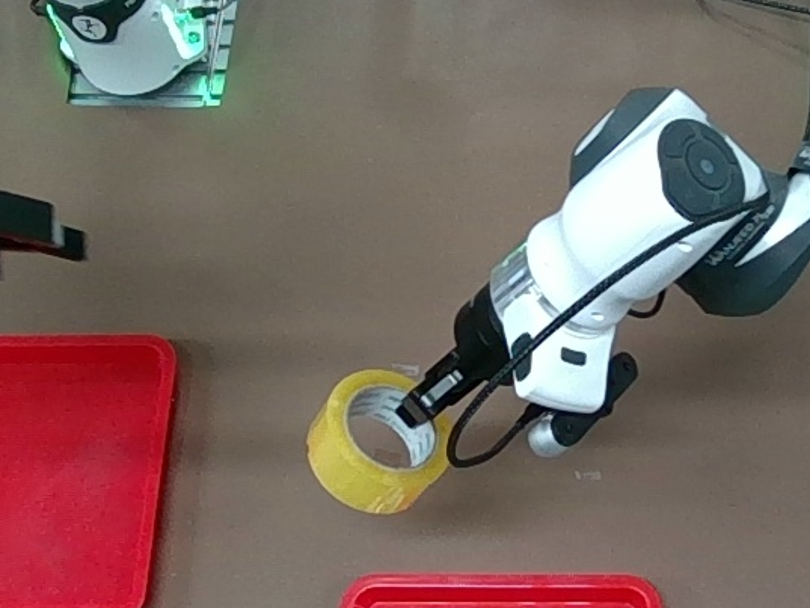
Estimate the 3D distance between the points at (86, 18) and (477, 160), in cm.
48.4
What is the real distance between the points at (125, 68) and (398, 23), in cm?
35.1
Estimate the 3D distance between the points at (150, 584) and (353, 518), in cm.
22.5
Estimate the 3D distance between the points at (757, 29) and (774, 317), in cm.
42.2
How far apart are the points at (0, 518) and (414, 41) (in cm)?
77.1
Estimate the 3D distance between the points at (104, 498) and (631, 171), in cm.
76.8
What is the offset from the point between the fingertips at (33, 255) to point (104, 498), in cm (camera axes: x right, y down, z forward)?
-10.9, 20.0, 37.2
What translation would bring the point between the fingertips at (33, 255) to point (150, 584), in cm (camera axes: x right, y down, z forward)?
-4.3, 28.9, 33.0
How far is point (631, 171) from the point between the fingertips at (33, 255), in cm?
44.6
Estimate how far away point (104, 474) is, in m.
1.102
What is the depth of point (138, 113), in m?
1.265
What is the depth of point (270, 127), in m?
1.258
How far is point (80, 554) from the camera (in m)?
1.075
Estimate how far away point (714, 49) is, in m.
1.288
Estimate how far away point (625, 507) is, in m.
1.095
